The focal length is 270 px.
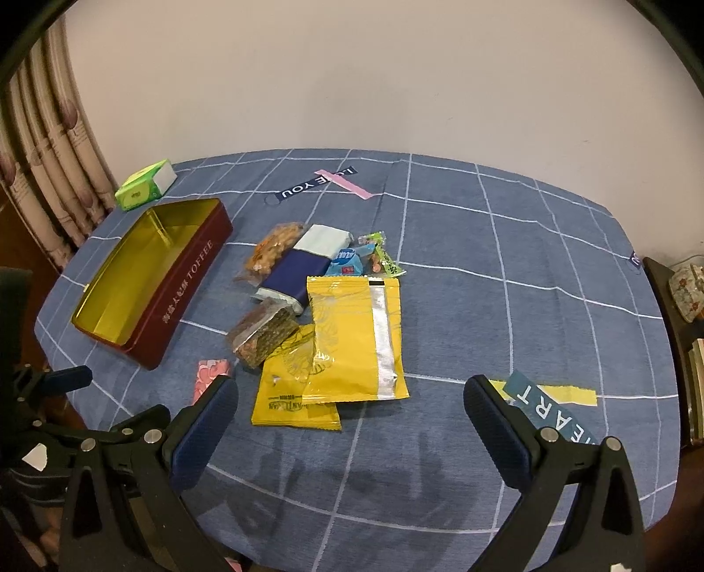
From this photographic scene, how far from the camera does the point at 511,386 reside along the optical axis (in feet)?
0.658

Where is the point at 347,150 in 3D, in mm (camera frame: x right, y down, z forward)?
(-6, -291, 476)

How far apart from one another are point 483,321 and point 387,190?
0.786 feet

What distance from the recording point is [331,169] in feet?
1.419

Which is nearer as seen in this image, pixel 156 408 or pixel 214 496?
pixel 156 408

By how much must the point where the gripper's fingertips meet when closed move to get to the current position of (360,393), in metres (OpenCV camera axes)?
(0.005, 0.024, 0.040)

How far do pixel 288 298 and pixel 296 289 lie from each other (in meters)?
0.013

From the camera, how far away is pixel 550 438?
0.056 meters

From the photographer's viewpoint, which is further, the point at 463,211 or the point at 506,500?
the point at 463,211

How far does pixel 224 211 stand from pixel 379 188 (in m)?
0.225

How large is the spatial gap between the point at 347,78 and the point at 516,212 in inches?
14.50

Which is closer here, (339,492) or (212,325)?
(339,492)

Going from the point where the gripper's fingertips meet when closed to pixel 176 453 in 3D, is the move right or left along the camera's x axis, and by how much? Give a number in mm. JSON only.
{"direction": "left", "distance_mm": 51}

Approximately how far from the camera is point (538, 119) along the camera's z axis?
31.5 centimetres

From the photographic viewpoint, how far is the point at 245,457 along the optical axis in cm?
17.9

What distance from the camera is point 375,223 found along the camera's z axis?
13.15 inches

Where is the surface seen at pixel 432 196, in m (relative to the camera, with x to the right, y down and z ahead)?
(0.120, -0.152, 0.367)

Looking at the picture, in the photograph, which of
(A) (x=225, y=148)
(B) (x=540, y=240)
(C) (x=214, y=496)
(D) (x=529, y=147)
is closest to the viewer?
(C) (x=214, y=496)

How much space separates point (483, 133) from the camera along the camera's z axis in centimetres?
37.9

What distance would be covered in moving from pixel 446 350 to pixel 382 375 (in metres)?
0.085

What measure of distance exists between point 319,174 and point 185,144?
448mm

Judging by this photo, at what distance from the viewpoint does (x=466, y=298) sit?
26.0 cm

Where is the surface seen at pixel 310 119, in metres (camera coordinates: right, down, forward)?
(-0.080, -0.356, 0.448)

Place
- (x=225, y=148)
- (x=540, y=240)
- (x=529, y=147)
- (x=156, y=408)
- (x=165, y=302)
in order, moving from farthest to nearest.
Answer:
1. (x=225, y=148)
2. (x=529, y=147)
3. (x=540, y=240)
4. (x=165, y=302)
5. (x=156, y=408)

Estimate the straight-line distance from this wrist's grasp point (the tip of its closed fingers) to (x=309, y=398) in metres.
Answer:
0.054

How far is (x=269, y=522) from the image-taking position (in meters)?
0.147

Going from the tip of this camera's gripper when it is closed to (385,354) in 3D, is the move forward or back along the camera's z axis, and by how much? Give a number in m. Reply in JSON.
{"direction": "forward", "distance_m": 0.051}
